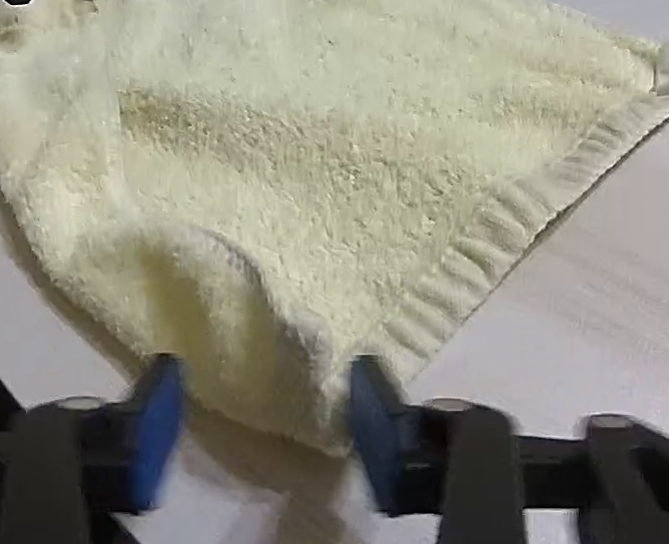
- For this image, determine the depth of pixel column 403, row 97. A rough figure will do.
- 0.26 m
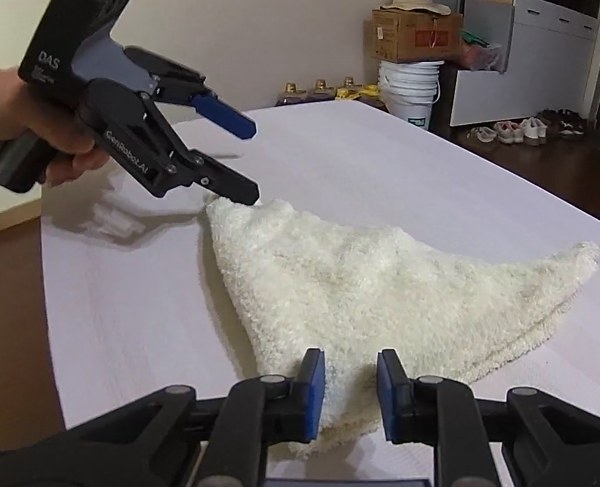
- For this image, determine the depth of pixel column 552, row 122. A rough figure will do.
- 2.39 m
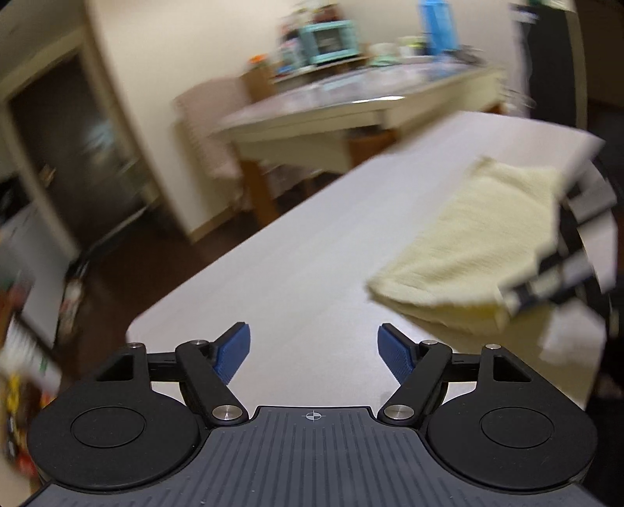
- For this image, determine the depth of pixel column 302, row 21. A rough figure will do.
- 1.45 m
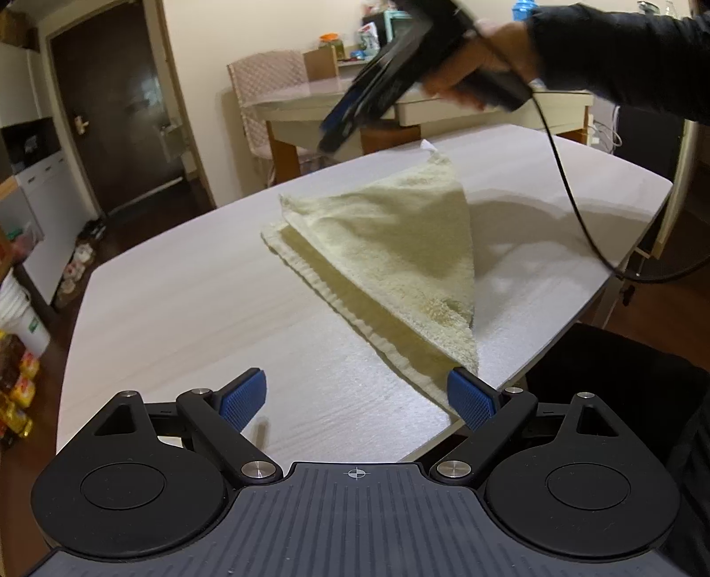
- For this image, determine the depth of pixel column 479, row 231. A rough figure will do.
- 0.27 m
